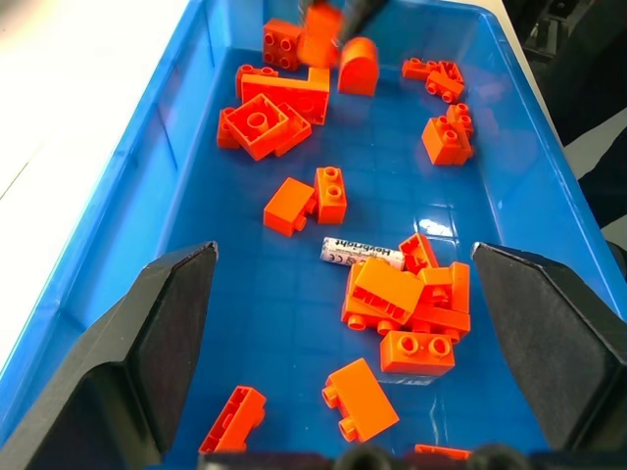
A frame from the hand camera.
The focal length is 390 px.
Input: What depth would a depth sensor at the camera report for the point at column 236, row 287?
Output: ~8.0 inches.
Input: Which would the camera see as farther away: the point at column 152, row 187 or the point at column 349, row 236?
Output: The point at column 349, row 236.
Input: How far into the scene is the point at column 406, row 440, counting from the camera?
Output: ~6.6 inches.
